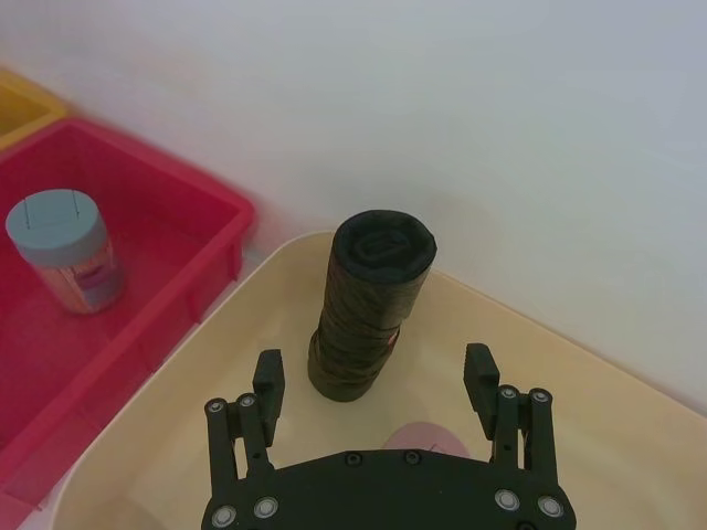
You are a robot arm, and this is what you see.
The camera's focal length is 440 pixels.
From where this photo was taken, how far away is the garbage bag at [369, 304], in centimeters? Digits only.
20.5
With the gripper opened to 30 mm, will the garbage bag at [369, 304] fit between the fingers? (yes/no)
no
